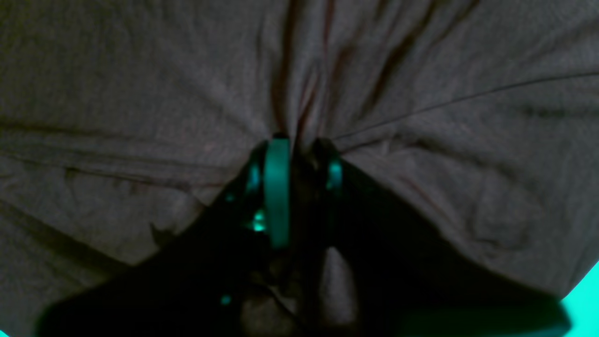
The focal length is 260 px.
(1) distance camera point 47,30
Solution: Point 47,30 has a depth from the camera of 10.8 centimetres.
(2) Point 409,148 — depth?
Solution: Point 409,148 sits 10.7 centimetres from the camera.
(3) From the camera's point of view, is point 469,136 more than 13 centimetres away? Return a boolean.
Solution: false
